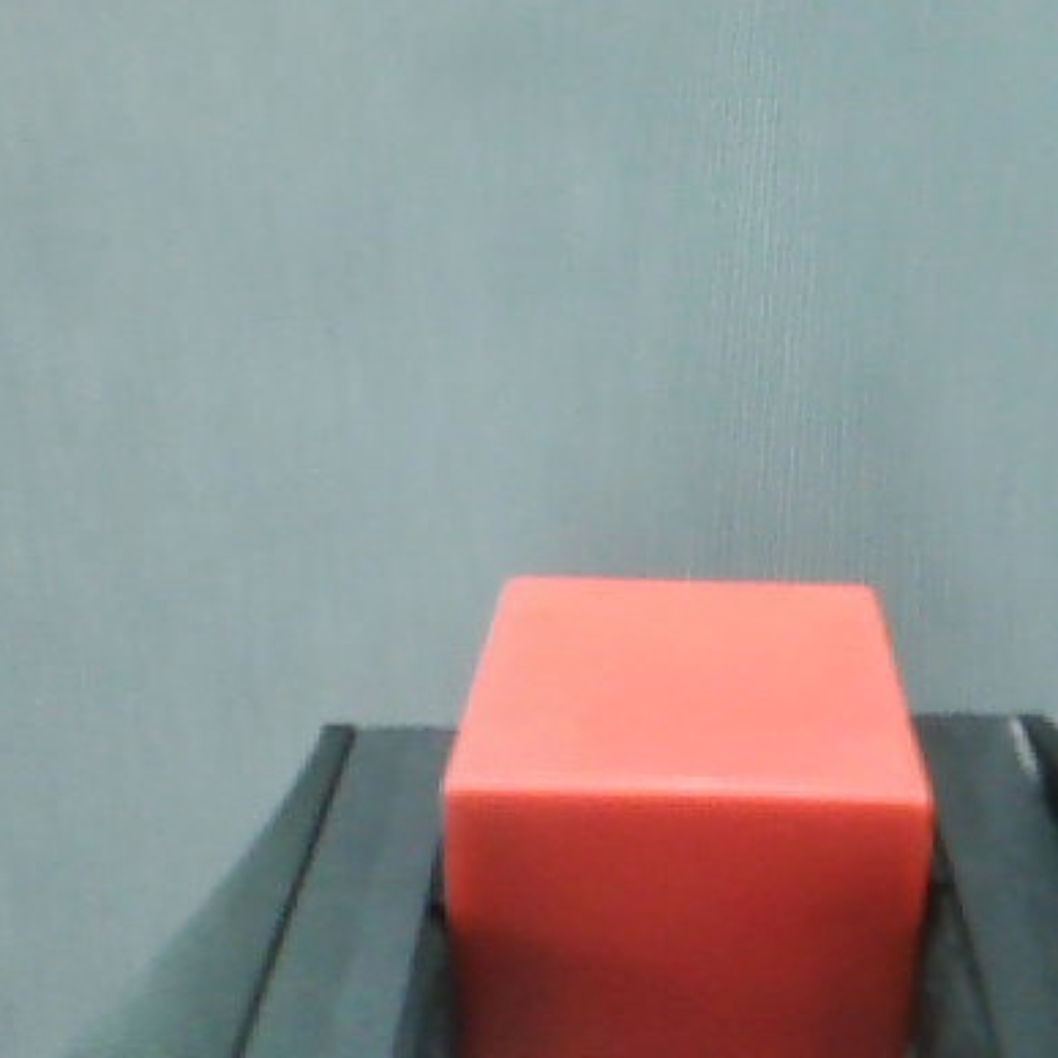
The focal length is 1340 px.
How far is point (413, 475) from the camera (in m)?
0.330
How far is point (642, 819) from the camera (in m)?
0.088
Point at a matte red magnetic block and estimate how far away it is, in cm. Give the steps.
Pixel: (688, 811)
Edge pixels: (448, 861), (928, 861)
Apparent size = 928 - 448 = 480 px
Real size ≈ 3.2 cm
Depth = focal length · real size / apparent size = 1340 · 3.2 / 480 = 8.9 cm
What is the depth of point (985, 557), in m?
0.318
